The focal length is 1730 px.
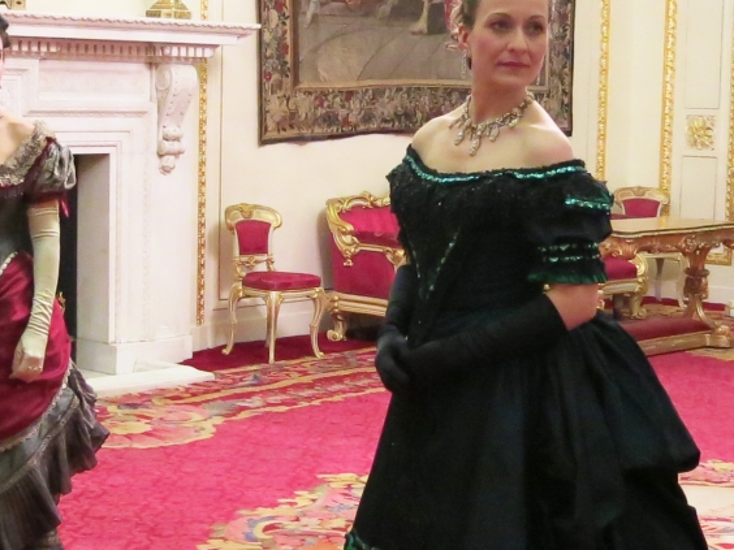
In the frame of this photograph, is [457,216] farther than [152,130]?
No

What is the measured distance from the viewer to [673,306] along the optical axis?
10.5 metres

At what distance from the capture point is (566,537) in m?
2.63

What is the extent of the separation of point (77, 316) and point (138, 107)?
102cm

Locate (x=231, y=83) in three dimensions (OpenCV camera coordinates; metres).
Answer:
(-0.67, -0.95, 8.54)

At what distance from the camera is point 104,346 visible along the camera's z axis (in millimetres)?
7734

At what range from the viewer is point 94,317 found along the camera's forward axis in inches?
307

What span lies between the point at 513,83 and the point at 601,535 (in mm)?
701

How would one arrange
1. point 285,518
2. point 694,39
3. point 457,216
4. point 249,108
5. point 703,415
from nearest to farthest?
1. point 457,216
2. point 285,518
3. point 703,415
4. point 249,108
5. point 694,39

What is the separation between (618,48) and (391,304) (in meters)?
8.20

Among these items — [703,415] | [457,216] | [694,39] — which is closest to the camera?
[457,216]

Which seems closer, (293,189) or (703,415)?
(703,415)

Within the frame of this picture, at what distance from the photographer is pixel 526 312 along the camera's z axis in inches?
103

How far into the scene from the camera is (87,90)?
7505 millimetres

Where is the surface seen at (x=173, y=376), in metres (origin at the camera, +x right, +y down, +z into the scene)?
(-0.85, 0.45, 7.59)

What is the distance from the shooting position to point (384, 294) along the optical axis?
8.64 metres

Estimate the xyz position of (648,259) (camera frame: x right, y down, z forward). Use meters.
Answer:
(1.73, -0.10, 10.76)

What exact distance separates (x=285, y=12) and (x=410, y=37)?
976 millimetres

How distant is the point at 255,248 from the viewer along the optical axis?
847 centimetres

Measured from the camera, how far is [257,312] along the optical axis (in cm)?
890

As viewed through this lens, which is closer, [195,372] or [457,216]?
[457,216]

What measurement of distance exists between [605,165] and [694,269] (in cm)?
208

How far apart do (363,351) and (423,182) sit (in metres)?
5.89
